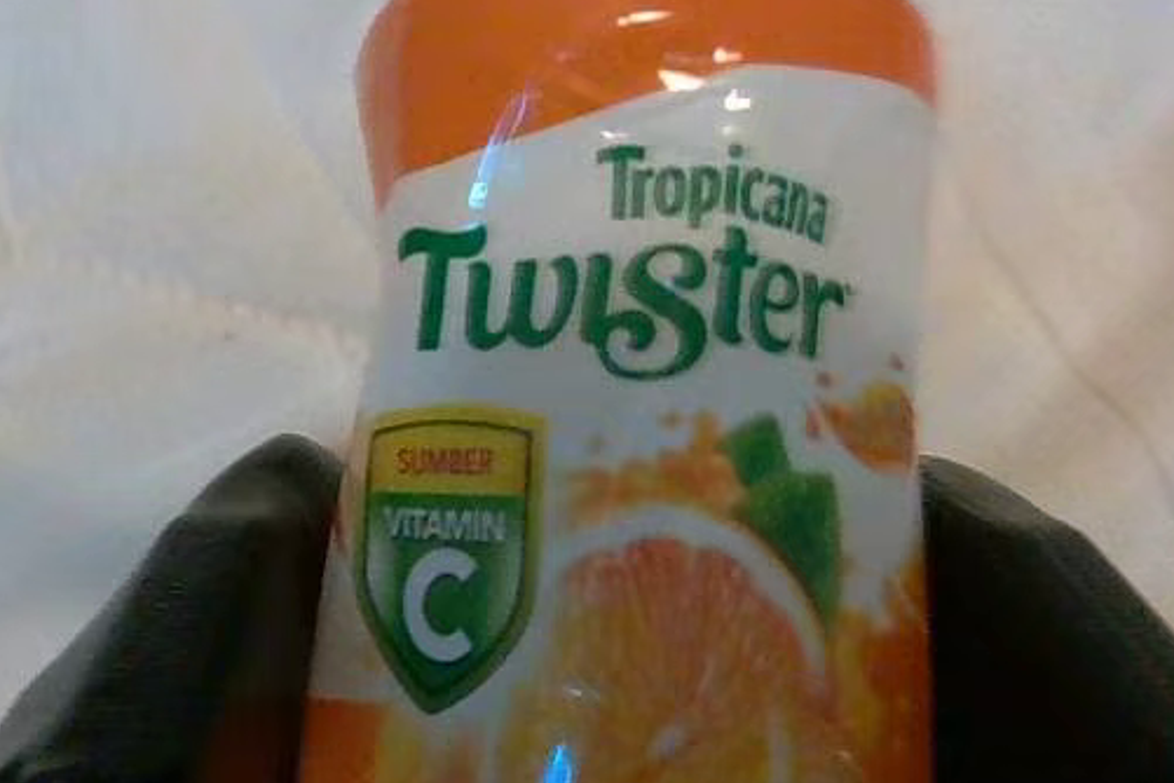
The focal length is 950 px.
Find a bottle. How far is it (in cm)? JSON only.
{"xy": [645, 455], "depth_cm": 6.9}
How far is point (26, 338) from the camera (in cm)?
11.4
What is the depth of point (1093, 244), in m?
0.111
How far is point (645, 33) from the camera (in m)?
0.074
